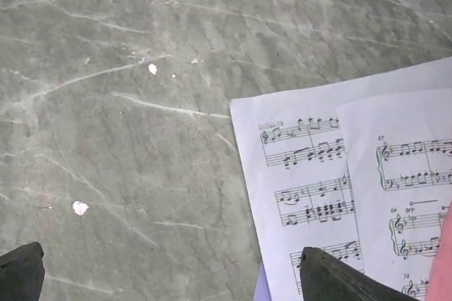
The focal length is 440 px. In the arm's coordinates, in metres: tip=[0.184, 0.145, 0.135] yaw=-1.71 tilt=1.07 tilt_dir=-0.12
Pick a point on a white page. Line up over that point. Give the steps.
White page: pixel (401, 128)
Where the gripper would land: (185, 274)
Offset right in the picture ≈ 0.138 m
Offset up in the picture ≈ 0.092 m
Picture right, in the arm's axes = (cos(yaw), sin(yaw)) = (cos(-1.71), sin(-1.71)) = (-0.139, -0.990)
Picture up, in the arm's axes = (-sin(yaw), cos(yaw)) = (0.990, -0.139)
Move = offset right × picture right + offset up × picture up = 0.138 × (-0.139, -0.990) + 0.092 × (0.990, -0.139) = (0.072, -0.149) m
Target = tip + move = (0.184, 0.145) + (0.072, -0.149) = (0.256, -0.004) m
Distance to move = √(0.072² + (-0.149)²) = 0.165 m
Lined up before moving (within 0.02 m)? 0.165 ≥ 0.02, so no
